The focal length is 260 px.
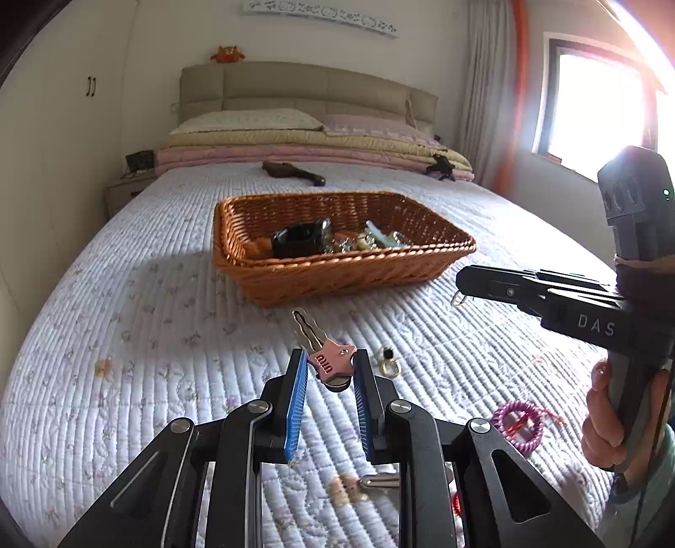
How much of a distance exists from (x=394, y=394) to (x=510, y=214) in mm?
1049

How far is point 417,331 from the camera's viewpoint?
0.234 meters

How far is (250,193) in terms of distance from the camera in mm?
552

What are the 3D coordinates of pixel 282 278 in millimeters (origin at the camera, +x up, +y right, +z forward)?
(8, -39, 202)

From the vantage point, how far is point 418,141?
1.221 m

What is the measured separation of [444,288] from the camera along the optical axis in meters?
0.303

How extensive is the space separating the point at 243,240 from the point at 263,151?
85.3 cm

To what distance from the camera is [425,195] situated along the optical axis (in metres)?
0.750

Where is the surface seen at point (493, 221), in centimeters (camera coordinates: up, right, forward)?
(19.6, 47.1, 64.0)

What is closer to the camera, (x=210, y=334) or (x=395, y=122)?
(x=210, y=334)

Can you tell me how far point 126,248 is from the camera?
30.3 cm

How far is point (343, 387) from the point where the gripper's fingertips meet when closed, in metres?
0.021

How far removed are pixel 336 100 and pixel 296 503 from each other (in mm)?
1880

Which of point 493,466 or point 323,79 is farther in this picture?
point 323,79

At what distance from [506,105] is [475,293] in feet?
7.670

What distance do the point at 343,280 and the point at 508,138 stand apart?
2.227m

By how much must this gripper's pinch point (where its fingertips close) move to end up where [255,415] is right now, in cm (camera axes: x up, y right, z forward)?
(-0.5, -2.4, -5.7)

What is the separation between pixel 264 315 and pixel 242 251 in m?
0.100

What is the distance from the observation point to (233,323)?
0.714 feet

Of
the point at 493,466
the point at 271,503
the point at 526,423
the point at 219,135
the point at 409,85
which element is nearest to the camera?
the point at 493,466

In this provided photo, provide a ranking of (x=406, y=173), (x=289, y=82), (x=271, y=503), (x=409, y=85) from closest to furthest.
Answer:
(x=271, y=503), (x=406, y=173), (x=289, y=82), (x=409, y=85)

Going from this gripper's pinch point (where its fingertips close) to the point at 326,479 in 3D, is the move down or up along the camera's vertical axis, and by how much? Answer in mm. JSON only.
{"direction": "down", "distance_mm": 76}

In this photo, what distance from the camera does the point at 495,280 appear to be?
0.132m

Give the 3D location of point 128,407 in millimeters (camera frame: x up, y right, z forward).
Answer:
(-85, -147, 130)

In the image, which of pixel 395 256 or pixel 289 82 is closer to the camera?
pixel 395 256

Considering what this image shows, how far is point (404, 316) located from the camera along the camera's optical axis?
0.821 ft

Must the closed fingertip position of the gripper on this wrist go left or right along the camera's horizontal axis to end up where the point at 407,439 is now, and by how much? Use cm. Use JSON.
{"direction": "right", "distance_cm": 2.2}
